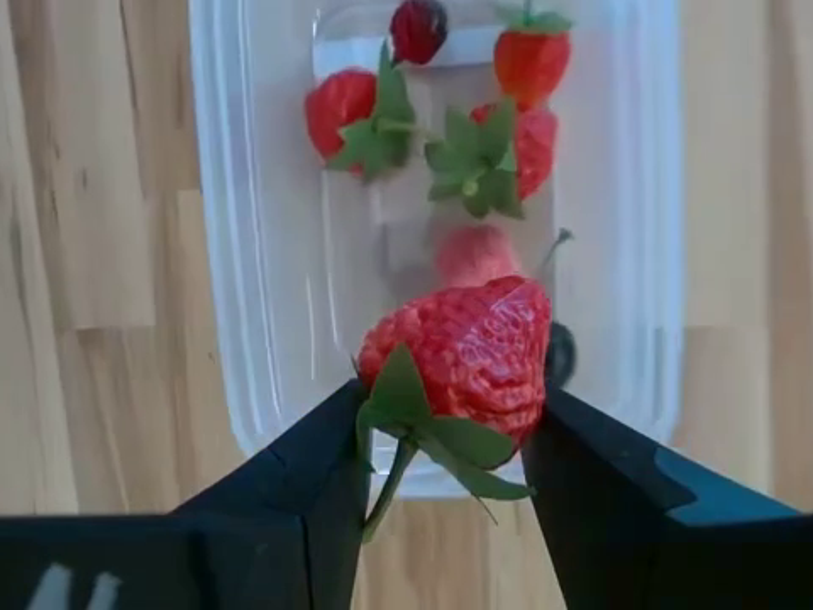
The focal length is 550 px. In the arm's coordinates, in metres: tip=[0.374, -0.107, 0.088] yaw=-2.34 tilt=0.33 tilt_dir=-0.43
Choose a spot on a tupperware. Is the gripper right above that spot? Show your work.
Tupperware: at (431, 238)
Going straight down, the gripper lands at: (454, 401)
Error right in the image ~ -0.010 m
Error up in the image ~ 0.039 m
Image right, in the arm's axes = (cos(yaw), sin(yaw)) = (cos(-2.34), sin(-2.34)) = (-0.696, -0.718)
Image up, in the arm's axes = (-sin(yaw), cos(yaw)) = (0.718, -0.696)
Move = error right * image right + error up * image up = -0.010 * (-0.696, -0.718) + 0.039 * (0.718, -0.696) = (0.035, -0.020) m
Goal = tip + move = (0.374, -0.107) + (0.035, -0.020) = (0.409, -0.127) m
Length of the move = sqrt(0.035**2 + (-0.020)**2) = 0.040 m
Lined up (within 0.02 m)? 0.040 >= 0.02, so no
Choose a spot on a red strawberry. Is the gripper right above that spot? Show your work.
Red strawberry: at (464, 354)
Going straight down, the gripper lands at: (454, 401)
Error right in the image ~ 0.002 m
Error up in the image ~ 0.013 m
Image right, in the arm's axes = (cos(yaw), sin(yaw)) = (cos(-2.34), sin(-2.34)) = (-0.696, -0.718)
Image up, in the arm's axes = (-sin(yaw), cos(yaw)) = (0.718, -0.696)
Move = error right * image right + error up * image up = 0.002 * (-0.696, -0.718) + 0.013 * (0.718, -0.696) = (0.008, -0.010) m
Goal = tip + move = (0.374, -0.107) + (0.008, -0.010) = (0.382, -0.117) m
Length of the move = sqrt(0.008**2 + (-0.010)**2) = 0.013 m
Lined up (within 0.02 m)? 0.013 < 0.02, so yes
